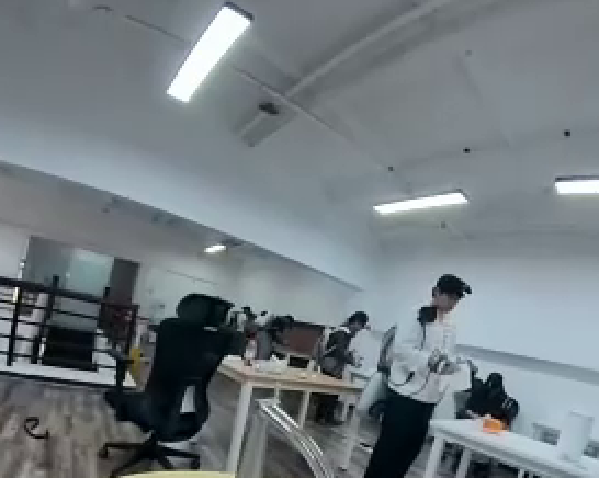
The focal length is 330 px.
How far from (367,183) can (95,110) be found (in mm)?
3424

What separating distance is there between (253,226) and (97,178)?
6.450 feet

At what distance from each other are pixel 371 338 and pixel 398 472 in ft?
10.704

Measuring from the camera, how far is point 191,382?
168.8cm

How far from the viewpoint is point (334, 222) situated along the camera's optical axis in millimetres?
5361

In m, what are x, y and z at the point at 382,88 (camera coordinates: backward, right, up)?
(-3.252, 0.756, 1.474)

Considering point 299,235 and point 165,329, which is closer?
point 165,329

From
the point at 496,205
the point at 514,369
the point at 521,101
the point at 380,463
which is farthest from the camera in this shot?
the point at 496,205

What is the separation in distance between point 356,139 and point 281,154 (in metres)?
1.153

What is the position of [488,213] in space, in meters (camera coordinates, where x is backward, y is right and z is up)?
(-4.118, 2.423, 0.455)

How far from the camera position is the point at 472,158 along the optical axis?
351.5 centimetres

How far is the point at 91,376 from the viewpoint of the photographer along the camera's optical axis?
11.279ft

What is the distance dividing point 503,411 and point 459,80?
3230 millimetres

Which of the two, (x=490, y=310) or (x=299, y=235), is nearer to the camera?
(x=490, y=310)

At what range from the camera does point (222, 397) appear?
396.0 cm

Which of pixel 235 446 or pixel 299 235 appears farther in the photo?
pixel 299 235

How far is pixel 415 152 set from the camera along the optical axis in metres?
3.840

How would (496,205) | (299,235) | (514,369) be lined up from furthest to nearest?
1. (299,235)
2. (496,205)
3. (514,369)

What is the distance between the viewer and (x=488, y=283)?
4.004 meters

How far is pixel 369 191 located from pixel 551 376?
3.422 metres

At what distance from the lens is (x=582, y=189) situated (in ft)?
7.775

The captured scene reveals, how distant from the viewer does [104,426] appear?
2.148 m

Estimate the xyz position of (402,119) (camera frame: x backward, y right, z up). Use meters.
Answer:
(-3.495, 1.023, 1.276)
